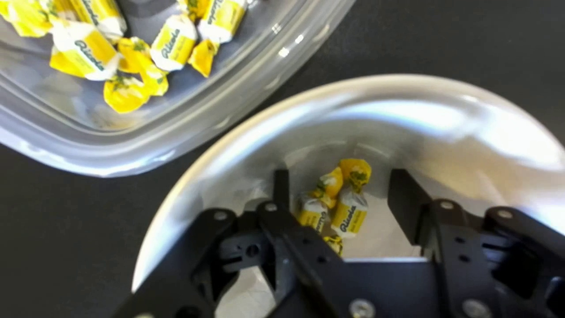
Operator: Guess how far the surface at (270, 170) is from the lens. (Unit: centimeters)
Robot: Approximately 16 cm
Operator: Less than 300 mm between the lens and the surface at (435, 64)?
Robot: Yes
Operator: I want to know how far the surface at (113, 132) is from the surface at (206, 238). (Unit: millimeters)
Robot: Approximately 54 mm
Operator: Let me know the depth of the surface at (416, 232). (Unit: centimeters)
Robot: Approximately 13 cm
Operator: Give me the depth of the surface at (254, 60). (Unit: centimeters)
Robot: Approximately 11 cm
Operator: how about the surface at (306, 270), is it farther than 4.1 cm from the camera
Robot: Yes
